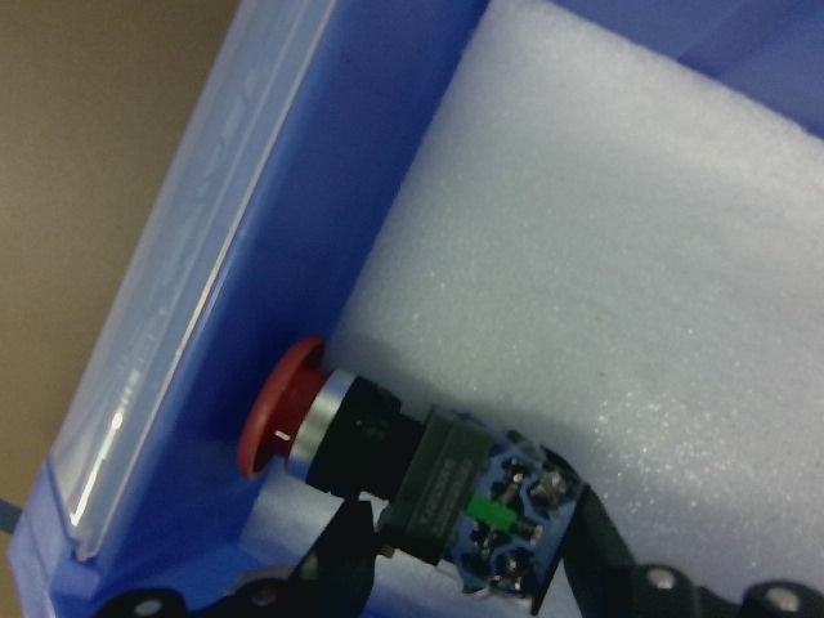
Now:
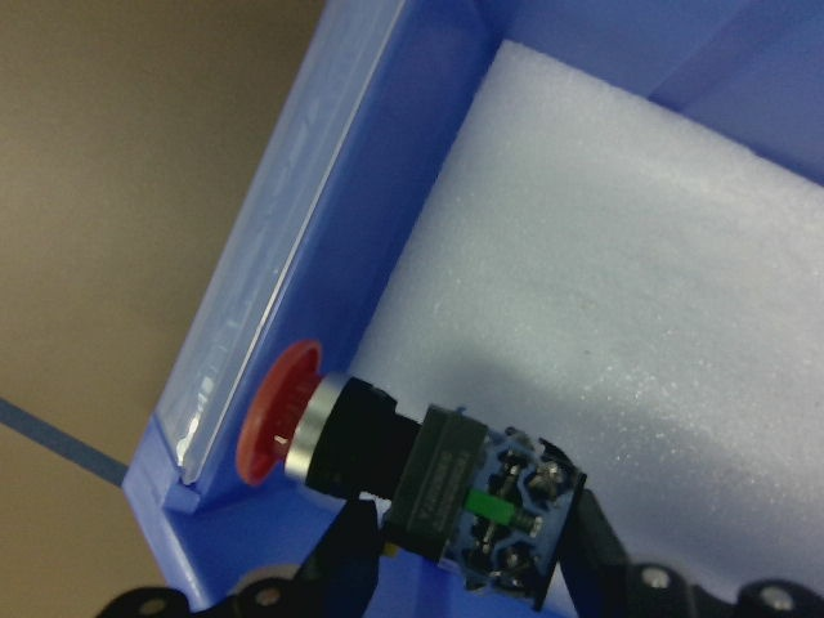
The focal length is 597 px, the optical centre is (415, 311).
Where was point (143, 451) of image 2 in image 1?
[33, 505]
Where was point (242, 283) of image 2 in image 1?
[156, 290]
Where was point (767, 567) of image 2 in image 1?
out of view
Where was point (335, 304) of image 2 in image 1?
[285, 316]
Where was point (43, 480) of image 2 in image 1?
out of view
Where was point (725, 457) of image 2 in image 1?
[768, 502]
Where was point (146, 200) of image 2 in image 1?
[51, 183]
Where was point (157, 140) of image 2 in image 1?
[66, 109]
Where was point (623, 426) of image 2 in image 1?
[645, 466]
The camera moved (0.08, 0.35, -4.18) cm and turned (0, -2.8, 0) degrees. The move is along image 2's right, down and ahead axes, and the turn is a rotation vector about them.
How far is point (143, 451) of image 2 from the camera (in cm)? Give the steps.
In image 1: (33, 505)
Lens distortion: small
With the camera's turn undone = (33, 505) rotated by (0, 2.8, 0) degrees = (73, 499)
Disparity in x = 73 − 143 = -70 px
Pixels from centre = 73 − 415 = -342 px
Depth = (focal length × move right − pixels from centre × move ahead) ÷ disparity = (597 × 0.08 − (-342) × (-4.18)) ÷ (-70) = (47.76 − 1429.56) ÷ (-70) = -1381.8 ÷ (-70) = 19.7 cm
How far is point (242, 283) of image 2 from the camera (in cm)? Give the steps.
In image 1: (156, 290)
Lens distortion: small
With the camera's turn undone = (156, 290) rotated by (0, 2.8, 0) degrees = (190, 290)
Disparity in x = 190 − 242 = -52 px
Pixels from centre = 190 − 415 = -225 px
Depth = (focal length × move right − pixels from centre × move ahead) ÷ disparity = (597 × 0.08 − (-225) × (-4.18)) ÷ (-52) = (47.76 − 940.5) ÷ (-52) = -892.74 ÷ (-52) = 17.2 cm
